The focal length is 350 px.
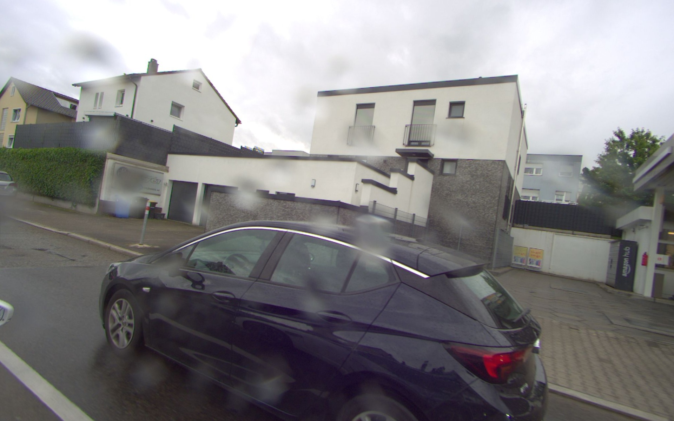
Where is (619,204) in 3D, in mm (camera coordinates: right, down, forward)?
(17894, -972, 22038)

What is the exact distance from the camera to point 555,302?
372 inches

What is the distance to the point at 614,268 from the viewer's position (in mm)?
15728

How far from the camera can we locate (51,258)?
22.9ft

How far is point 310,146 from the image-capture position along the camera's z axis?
20.5 m

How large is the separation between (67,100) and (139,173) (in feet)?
118

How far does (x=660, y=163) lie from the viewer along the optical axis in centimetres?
1137

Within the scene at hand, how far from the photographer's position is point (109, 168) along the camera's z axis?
1659 cm

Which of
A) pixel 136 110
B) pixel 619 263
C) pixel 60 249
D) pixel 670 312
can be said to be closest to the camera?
pixel 60 249

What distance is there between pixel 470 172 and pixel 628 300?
733cm

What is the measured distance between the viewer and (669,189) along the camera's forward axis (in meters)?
13.7

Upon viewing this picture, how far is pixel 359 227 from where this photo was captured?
10.8 meters

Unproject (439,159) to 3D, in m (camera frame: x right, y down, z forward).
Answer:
(4.80, -2.76, 16.50)

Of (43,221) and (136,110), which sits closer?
(43,221)

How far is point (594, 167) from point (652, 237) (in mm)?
15463

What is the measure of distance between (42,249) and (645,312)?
15855 mm

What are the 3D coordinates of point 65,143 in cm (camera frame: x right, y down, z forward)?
(-1564, -423, 1982)

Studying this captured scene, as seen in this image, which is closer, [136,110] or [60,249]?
[60,249]

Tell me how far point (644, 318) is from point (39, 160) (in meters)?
27.7

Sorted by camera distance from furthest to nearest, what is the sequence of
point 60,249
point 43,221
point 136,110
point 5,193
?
point 136,110 → point 5,193 → point 43,221 → point 60,249

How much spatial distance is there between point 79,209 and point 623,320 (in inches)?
877

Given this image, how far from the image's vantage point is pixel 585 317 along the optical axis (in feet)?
25.6
